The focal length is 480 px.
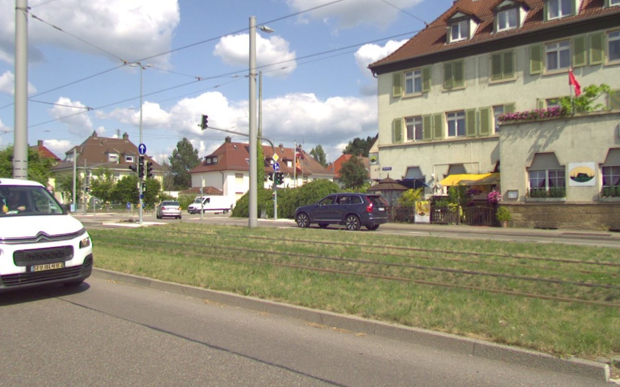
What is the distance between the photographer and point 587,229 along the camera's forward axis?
2136 centimetres

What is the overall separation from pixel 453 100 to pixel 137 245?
22.5 meters

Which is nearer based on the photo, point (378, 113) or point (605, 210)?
point (605, 210)

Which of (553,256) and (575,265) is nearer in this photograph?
(575,265)

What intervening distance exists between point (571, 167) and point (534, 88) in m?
6.92

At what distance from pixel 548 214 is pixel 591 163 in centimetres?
279

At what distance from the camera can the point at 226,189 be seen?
72753 millimetres

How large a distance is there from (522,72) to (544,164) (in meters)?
7.08

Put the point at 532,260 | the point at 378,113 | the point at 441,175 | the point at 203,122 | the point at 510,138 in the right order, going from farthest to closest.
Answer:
the point at 378,113 > the point at 441,175 > the point at 203,122 > the point at 510,138 > the point at 532,260

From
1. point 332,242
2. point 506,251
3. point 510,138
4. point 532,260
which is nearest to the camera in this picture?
point 532,260

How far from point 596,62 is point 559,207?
8.53 metres

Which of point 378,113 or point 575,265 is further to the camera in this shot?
point 378,113

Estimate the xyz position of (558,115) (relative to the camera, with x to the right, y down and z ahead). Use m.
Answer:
(11.18, -3.42, 22.32)

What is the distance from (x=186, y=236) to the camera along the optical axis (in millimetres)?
17330

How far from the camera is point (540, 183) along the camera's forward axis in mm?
23376

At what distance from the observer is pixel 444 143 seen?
3039 cm

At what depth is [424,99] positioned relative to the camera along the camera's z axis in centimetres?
3117

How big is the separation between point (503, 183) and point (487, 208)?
4.19m

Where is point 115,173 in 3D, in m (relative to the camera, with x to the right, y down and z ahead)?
(-28.45, -2.89, 68.87)

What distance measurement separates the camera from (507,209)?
23623 mm

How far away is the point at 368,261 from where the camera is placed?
9978mm

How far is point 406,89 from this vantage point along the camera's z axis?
1275 inches

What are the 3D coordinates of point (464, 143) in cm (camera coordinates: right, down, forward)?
(928, -297, 2970)
